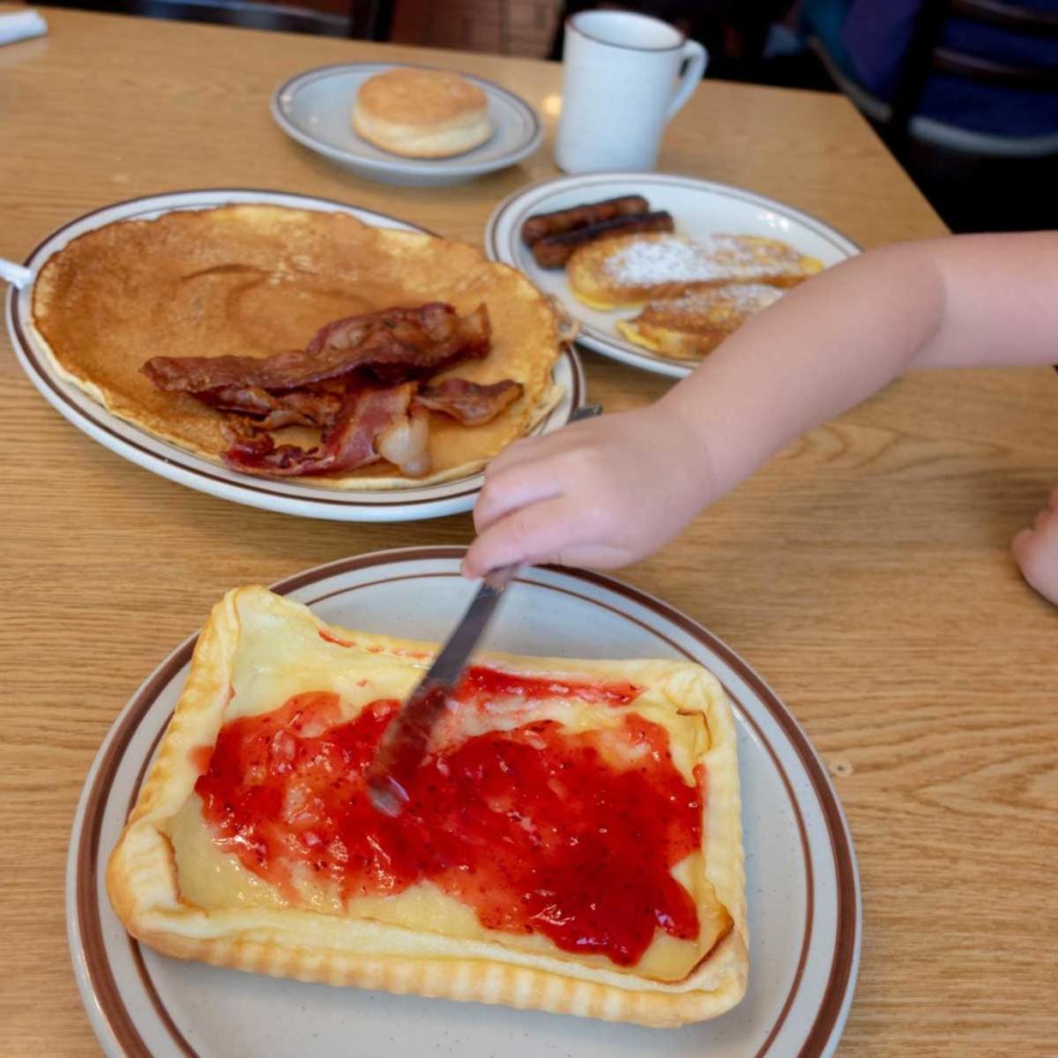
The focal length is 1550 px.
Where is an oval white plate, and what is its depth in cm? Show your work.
Position in the image: (688, 217)
Edge pixels: (488, 252), (853, 242)
Size in pixels = √((853 - 488)² + (252 - 242)²) = 365 px
Actual size ≈ 21.9 cm
Distance from the camera = focal length · actual size / size in pixels = 1550 · 21.9 / 365 = 93.0 cm
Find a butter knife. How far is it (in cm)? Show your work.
Position in the image: (437, 687)
Edge pixels: (374, 804), (592, 404)
Size in pixels = √((592 - 374)² + (804 - 404)²) = 456 px
Actual size ≈ 16.2 cm
Distance from the camera = focal length · actual size / size in pixels = 1550 · 16.2 / 456 = 55.1 cm
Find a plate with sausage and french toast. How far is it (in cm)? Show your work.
Position in the image: (659, 258)
Edge pixels: (488, 245), (853, 255)
Size in pixels = √((853 - 488)² + (255 - 245)²) = 365 px
Actual size ≈ 20.5 cm
Distance from the camera = focal length · actual size / size in pixels = 1550 · 20.5 / 365 = 87.1 cm
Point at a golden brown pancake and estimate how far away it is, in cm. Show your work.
Position in the image: (274, 316)
Edge pixels: (37, 294), (557, 345)
Size in pixels = √((557 - 37)² + (345 - 294)²) = 522 px
Actual size ≈ 25.4 cm
Distance from the camera = focal length · actual size / size in pixels = 1550 · 25.4 / 522 = 75.4 cm
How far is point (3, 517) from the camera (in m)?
0.645
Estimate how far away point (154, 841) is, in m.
0.513
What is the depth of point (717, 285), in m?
0.857
